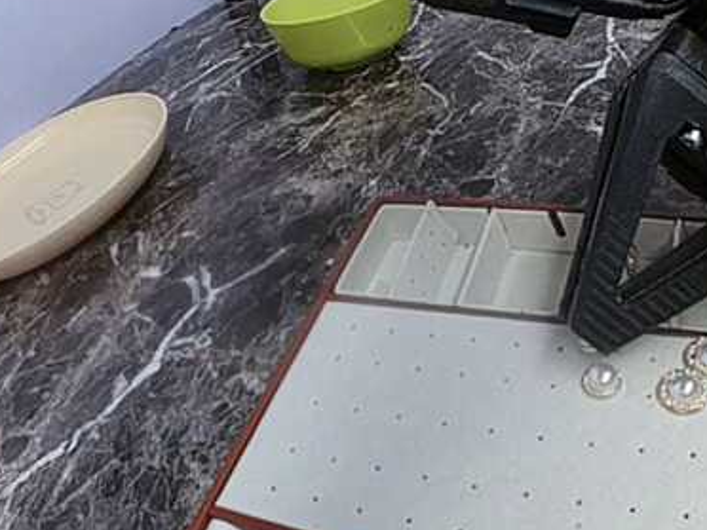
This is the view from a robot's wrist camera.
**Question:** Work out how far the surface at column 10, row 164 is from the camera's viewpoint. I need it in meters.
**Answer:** 0.464 m

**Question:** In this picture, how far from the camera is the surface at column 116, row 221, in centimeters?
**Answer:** 38.2 cm

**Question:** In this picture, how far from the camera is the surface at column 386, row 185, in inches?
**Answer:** 13.0 in

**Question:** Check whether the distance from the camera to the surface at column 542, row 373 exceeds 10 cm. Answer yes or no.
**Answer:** yes

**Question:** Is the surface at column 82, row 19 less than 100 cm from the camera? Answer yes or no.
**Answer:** yes

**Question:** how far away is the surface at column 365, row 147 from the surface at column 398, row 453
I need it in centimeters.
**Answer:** 21.7 cm

